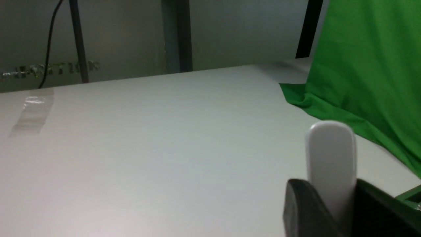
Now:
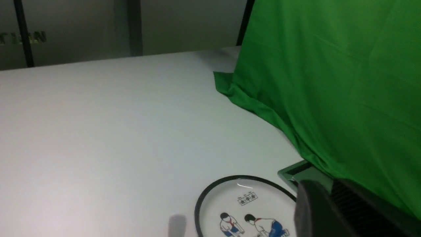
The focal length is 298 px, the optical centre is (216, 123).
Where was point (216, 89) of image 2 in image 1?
[286, 101]
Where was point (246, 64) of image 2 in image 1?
[323, 69]
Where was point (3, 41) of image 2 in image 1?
[61, 71]
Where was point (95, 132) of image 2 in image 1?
[153, 150]
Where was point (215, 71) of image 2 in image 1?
[281, 83]
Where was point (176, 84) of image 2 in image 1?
[240, 97]
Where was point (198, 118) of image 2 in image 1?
[271, 132]
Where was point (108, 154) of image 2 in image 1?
[170, 176]
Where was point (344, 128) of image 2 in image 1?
out of view
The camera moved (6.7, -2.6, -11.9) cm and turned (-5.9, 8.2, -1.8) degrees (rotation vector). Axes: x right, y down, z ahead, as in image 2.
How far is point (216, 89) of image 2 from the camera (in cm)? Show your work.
In image 1: (286, 101)
Lens distortion: small
Corrected for the turn = (286, 101) rotated by (5.9, -8.2, 1.8) degrees = (244, 72)
Parallax in x = 244 − 216 = 28 px
Pixels from centre = 244 − 216 = 28 px
Depth = (focal length × move right − pixels from centre × move ahead) ÷ parallax = (298 × 6.7 − 28 × (-11.9)) ÷ 28 = (1996.6 − (-333.2)) ÷ 28 = 2329.8 ÷ 28 = 83.2 cm
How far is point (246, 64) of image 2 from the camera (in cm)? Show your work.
In image 1: (323, 69)
Lens distortion: small
Corrected for the turn = (323, 69) rotated by (5.9, -8.2, 1.8) degrees = (281, 42)
Parallax in x = 281 − 246 = 35 px
Pixels from centre = 281 − 216 = 65 px
Depth = (focal length × move right − pixels from centre × move ahead) ÷ parallax = (298 × 6.7 − 65 × (-11.9)) ÷ 35 = (1996.6 − (-773.5)) ÷ 35 = 2770.1 ÷ 35 = 79.1 cm
